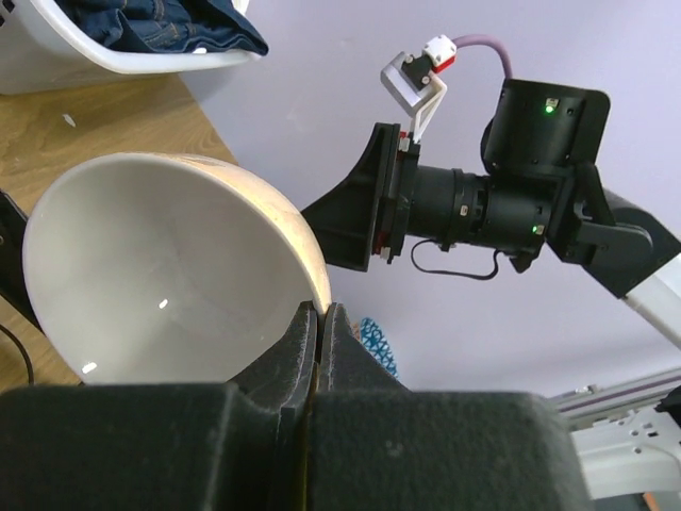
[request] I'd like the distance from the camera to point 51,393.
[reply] 3.4 centimetres
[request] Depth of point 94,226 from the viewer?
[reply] 14.4 centimetres
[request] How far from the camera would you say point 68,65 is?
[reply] 25.0 centimetres
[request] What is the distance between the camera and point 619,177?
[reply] 57.6 centimetres
